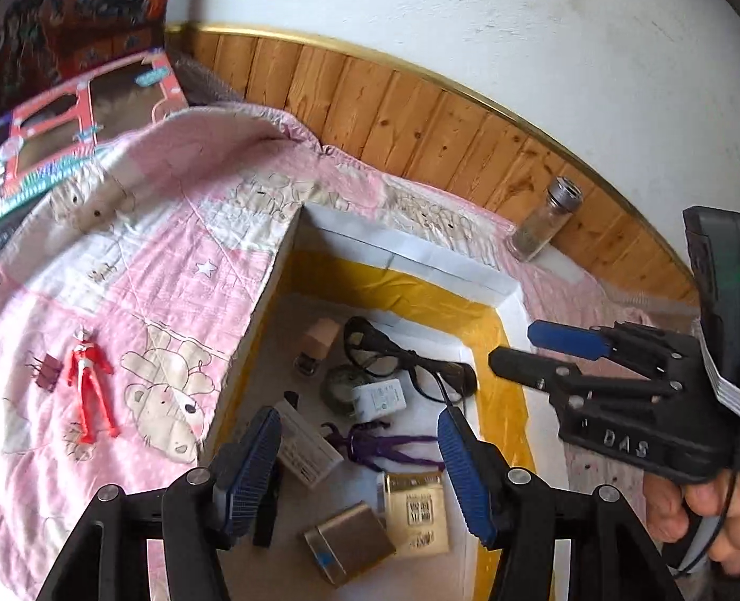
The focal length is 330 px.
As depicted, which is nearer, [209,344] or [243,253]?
[209,344]

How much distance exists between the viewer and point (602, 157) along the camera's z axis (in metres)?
0.495

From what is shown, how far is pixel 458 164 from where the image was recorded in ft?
1.937

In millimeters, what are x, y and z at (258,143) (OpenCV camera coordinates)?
(-203, -294, 530)

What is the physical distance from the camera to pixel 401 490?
0.226 meters

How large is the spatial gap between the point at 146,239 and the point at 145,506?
14.50 inches

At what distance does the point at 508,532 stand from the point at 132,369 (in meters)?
0.300

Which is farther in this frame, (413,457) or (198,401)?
(413,457)

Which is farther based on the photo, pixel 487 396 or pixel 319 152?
pixel 319 152

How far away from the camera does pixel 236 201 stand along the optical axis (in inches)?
16.66

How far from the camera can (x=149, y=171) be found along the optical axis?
1.130 feet

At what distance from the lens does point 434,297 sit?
0.319 meters

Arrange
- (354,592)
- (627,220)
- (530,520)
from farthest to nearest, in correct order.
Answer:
1. (627,220)
2. (354,592)
3. (530,520)

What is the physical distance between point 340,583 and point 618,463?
1.504 feet

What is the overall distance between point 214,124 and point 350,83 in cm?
26.2

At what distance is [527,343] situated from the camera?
0.272 metres

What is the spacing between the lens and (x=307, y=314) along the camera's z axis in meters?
0.332

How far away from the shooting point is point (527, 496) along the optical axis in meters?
0.064

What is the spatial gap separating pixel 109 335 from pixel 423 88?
1.973ft

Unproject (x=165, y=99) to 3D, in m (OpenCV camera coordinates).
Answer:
(-0.315, -0.328, 0.366)

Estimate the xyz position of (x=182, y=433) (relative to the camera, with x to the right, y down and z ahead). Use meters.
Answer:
(-0.153, 0.106, 0.217)

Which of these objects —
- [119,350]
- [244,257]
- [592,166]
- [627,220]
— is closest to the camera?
[119,350]

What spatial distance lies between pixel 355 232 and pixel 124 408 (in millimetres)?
253
